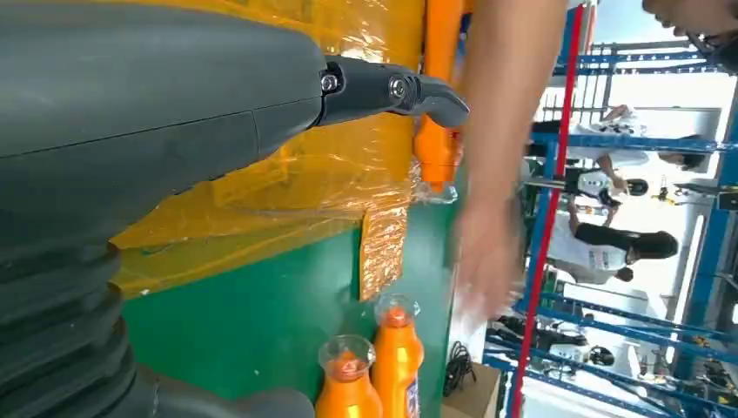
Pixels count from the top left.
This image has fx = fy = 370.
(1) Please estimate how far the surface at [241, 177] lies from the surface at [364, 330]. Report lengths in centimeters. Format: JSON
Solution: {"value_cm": 31.9}
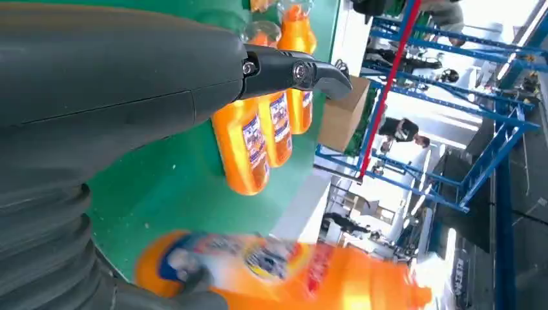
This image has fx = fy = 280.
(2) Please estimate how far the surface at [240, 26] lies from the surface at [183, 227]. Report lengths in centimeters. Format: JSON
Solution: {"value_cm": 34.1}
